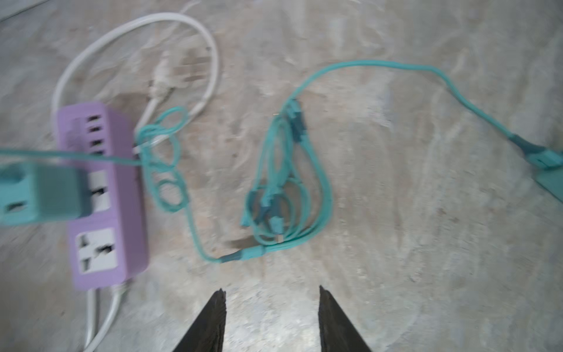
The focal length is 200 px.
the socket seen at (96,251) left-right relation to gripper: left
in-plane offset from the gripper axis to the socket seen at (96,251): 0.156m left; 0.039m down
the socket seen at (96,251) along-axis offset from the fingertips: 0.076m
